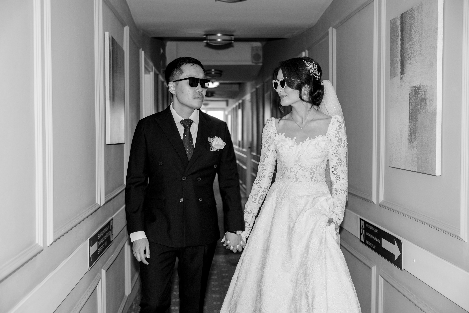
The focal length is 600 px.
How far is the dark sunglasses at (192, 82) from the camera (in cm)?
285.7
